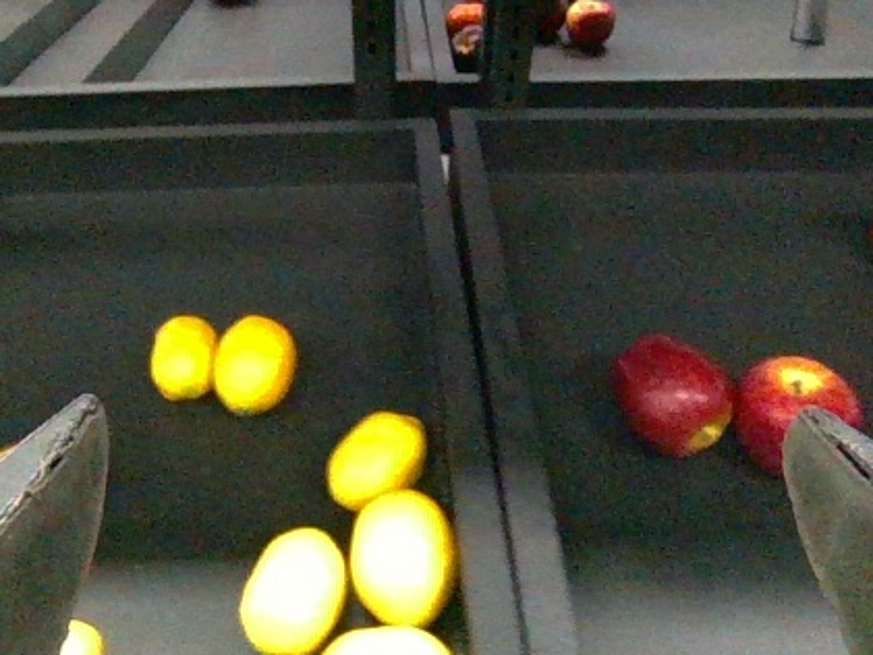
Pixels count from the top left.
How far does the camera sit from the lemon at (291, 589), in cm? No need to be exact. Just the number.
48
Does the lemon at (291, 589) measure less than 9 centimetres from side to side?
Yes.
